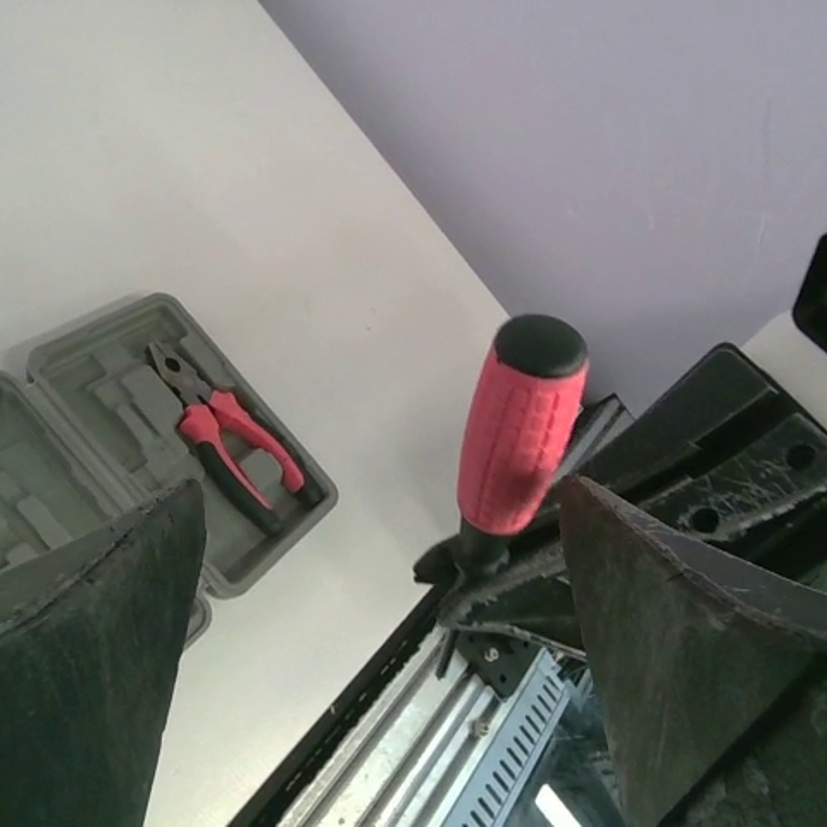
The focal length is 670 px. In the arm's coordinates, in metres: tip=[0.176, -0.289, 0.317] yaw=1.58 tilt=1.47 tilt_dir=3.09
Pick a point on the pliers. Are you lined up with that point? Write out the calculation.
Pliers: pixel (211, 412)
Spot straight below the gripper: (82, 706)
Error right in the image: about 0.037 m
Error up in the image: about 0.193 m
Image right, in the arm's axes = (cos(yaw), sin(yaw)) = (cos(1.58), sin(1.58)) = (-0.009, 1.000)
Image up, in the arm's axes = (-sin(yaw), cos(yaw)) = (-1.000, -0.009)
Move = error right * image right + error up * image up = 0.037 * (-0.009, 1.000) + 0.193 * (-1.000, -0.009) = (-0.193, 0.035) m
New position = tip + move = (0.176, -0.289) + (-0.193, 0.035) = (-0.017, -0.254) m
Length of the move = sqrt((-0.193)^2 + 0.035^2) = 0.196 m
Lined up (within 0.02 m)? 0.196 >= 0.02, so no
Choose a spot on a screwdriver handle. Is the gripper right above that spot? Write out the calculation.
Screwdriver handle: pixel (526, 405)
Spot straight below the gripper: (82, 706)
Error right in the image: about 0.012 m
Error up in the image: about 0.009 m
Image right, in the arm's axes = (cos(yaw), sin(yaw)) = (cos(1.58), sin(1.58)) = (-0.009, 1.000)
Image up, in the arm's axes = (-sin(yaw), cos(yaw)) = (-1.000, -0.009)
Move = error right * image right + error up * image up = 0.012 * (-0.009, 1.000) + 0.009 * (-1.000, -0.009) = (-0.009, 0.012) m
New position = tip + move = (0.176, -0.289) + (-0.009, 0.012) = (0.167, -0.277) m
Length of the move = sqrt((-0.009)^2 + 0.012^2) = 0.015 m
Lined up (within 0.02 m)? 0.015 < 0.02, so yes
